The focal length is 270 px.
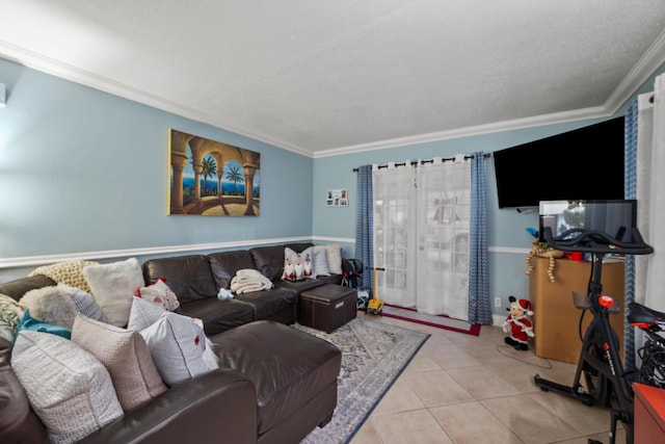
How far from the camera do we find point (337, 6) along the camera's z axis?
155 centimetres

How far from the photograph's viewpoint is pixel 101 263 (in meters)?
2.47

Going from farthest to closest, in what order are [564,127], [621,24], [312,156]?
[312,156]
[564,127]
[621,24]

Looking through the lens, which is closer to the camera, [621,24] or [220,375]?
[220,375]

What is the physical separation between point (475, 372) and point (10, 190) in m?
3.98

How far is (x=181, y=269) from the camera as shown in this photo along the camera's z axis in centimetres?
275

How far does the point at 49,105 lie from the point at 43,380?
7.91 ft

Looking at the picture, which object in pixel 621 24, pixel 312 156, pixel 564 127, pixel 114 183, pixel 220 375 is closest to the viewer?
pixel 220 375

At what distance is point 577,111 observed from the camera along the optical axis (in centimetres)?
294

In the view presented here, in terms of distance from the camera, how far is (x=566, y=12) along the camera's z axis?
5.23 feet

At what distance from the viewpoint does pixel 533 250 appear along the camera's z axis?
279cm

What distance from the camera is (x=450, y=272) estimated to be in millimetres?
3580

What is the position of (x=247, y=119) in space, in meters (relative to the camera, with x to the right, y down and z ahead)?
(-1.05, -1.28, 3.34)

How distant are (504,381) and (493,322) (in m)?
1.30

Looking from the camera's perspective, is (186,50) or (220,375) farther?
(186,50)

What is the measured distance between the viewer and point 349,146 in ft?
14.5

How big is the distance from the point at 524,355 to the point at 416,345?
1024mm

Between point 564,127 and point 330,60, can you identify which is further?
point 564,127

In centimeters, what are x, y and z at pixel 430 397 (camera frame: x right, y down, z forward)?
(73, 131, 200)

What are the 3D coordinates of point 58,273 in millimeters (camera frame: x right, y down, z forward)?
(-2085, 396, 2045)

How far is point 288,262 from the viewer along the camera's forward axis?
3.71 m

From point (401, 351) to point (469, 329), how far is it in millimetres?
1130

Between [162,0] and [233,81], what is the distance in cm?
91
